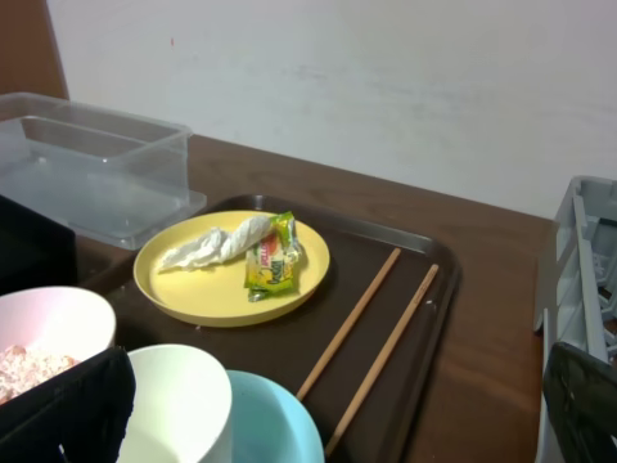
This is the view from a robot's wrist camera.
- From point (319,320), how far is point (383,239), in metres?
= 0.156
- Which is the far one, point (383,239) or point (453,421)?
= point (383,239)
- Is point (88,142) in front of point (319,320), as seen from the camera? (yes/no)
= No
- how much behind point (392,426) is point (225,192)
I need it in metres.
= 0.317
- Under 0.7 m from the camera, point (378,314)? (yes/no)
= Yes
